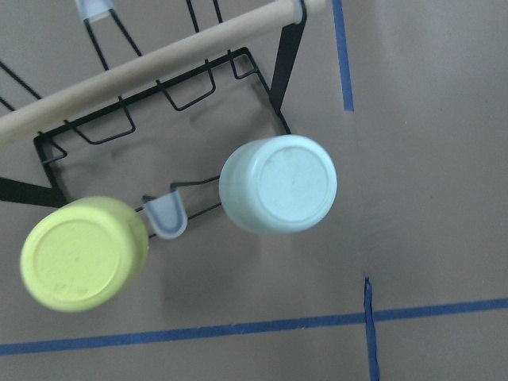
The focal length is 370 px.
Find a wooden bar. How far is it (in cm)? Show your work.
Location: (159, 67)
Endpoints: (143, 56), (153, 80)
Apparent span = √((153 - 143)² + (80 - 56)²) = 26 px
Actual span ≈ 1.3 cm
Distance from the camera = focal length · actual span / apparent span = 370 · 1.3 / 26 = 18.5 cm
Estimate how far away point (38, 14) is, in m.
0.381
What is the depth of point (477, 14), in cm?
40.4
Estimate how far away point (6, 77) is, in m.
0.373
